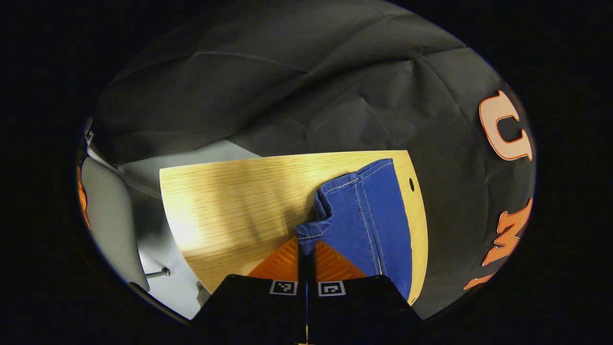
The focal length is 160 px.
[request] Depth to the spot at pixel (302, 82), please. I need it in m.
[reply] About 0.462 metres.
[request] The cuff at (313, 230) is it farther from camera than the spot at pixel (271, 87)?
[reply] Nope.
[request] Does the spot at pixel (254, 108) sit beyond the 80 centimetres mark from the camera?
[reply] Nope.
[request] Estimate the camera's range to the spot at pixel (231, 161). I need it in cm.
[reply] Maybe 13.1 centimetres.
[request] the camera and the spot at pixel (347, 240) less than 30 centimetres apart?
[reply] Yep.
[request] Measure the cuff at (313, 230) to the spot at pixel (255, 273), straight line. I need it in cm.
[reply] ~7.8 centimetres
